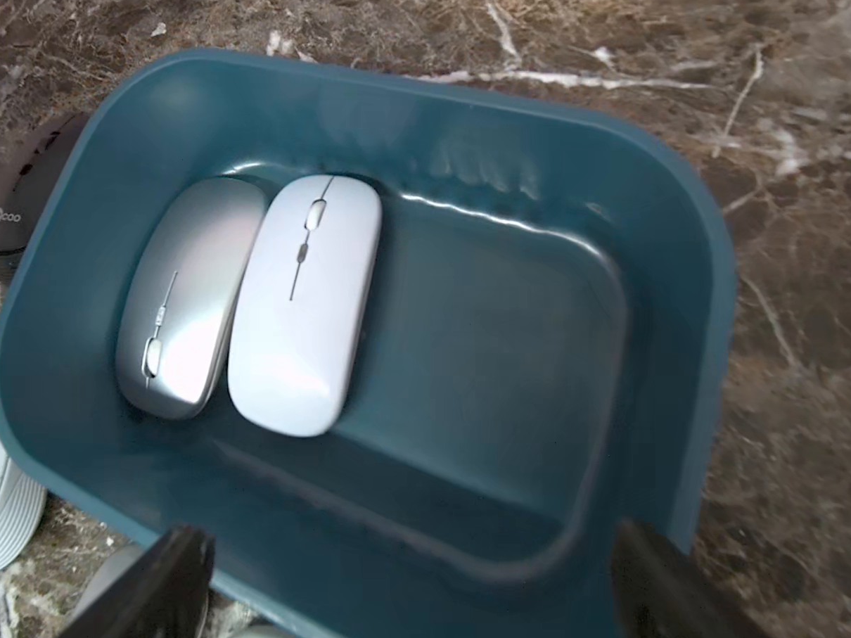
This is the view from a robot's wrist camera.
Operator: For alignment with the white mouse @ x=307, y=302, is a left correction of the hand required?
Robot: Yes.
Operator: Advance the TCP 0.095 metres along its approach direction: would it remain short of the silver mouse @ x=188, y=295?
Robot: Yes.
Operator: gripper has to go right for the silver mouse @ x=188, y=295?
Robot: No.
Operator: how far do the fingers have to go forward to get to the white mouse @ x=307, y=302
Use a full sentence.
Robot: Measured along the approach axis, the fingertips are short of the white mouse @ x=307, y=302 by 4.5 inches.
